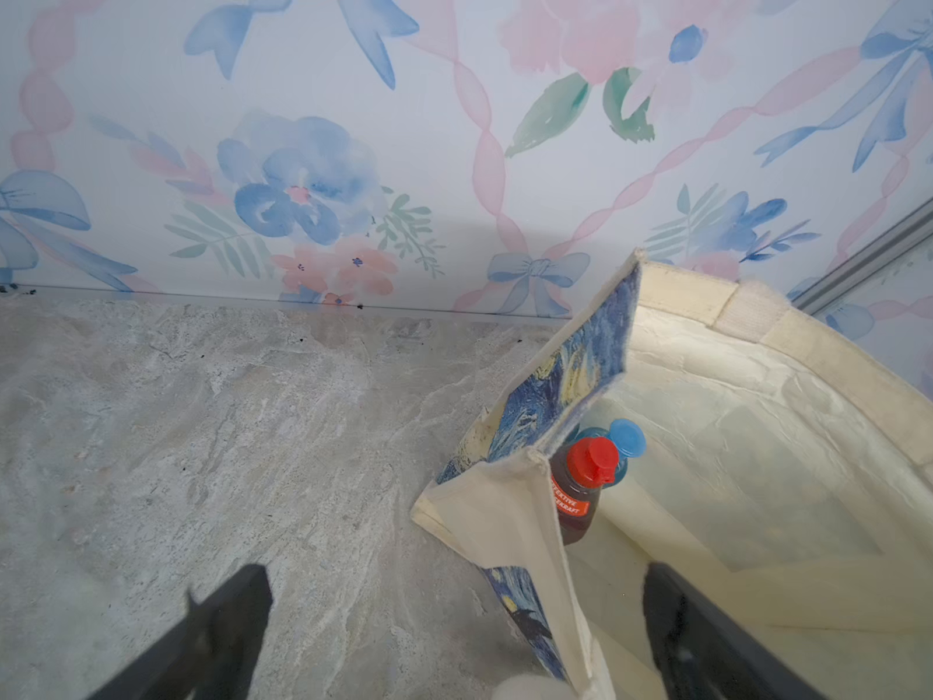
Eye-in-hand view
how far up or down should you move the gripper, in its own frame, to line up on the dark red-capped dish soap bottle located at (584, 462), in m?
The TCP, moving up or down in gripper coordinates to center on the dark red-capped dish soap bottle located at (584, 462), needs to go 0.089m down.
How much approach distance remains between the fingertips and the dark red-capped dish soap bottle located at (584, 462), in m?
Along the gripper's pointing direction, the dark red-capped dish soap bottle located at (584, 462) lies ahead of the fingertips by 0.141m.
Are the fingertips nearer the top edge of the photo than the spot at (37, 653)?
Yes.
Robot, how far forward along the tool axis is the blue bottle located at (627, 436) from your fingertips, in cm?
In the gripper's forward direction, the gap from the tips to the blue bottle located at (627, 436) measures 19.2cm.
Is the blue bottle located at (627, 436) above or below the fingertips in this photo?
In the photo, the blue bottle located at (627, 436) is above the fingertips.
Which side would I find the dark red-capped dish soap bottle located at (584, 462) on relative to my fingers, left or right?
To line up with the dark red-capped dish soap bottle located at (584, 462), the gripper must shift right.
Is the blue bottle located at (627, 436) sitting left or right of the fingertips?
The side of the gripper that the blue bottle located at (627, 436) is on is the right.
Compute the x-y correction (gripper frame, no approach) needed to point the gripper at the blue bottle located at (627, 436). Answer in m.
The in-plane displacement from the gripper axis to the blue bottle located at (627, 436) amounts to 0.136m right and 0.108m down.
